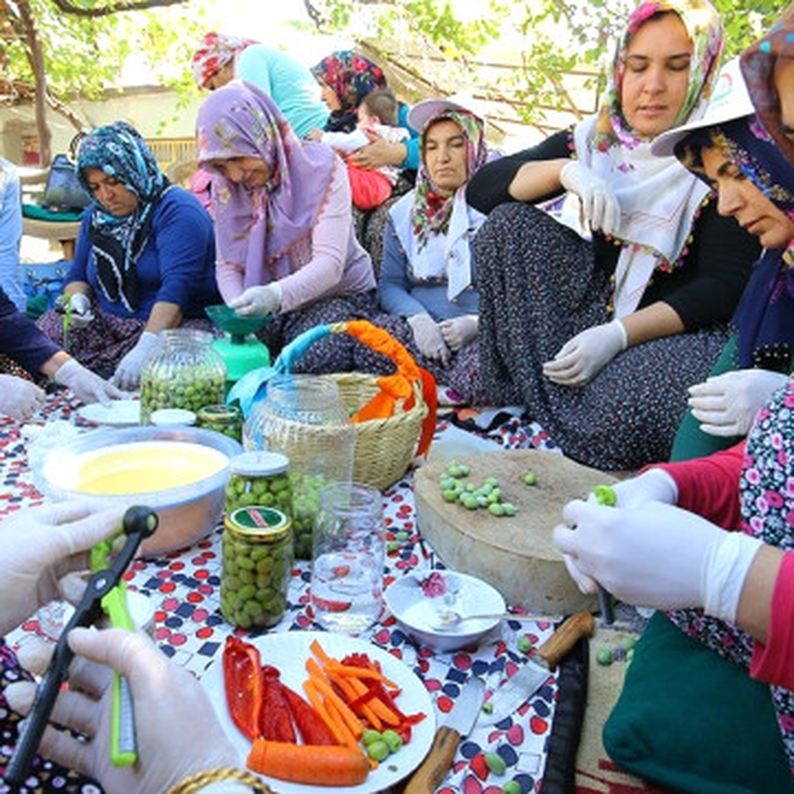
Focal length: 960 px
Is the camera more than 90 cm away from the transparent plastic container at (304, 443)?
Yes.

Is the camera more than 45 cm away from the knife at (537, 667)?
Yes.

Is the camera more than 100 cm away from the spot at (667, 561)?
No.

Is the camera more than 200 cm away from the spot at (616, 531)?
No.

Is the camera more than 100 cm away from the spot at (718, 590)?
No.

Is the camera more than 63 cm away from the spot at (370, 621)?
Yes.

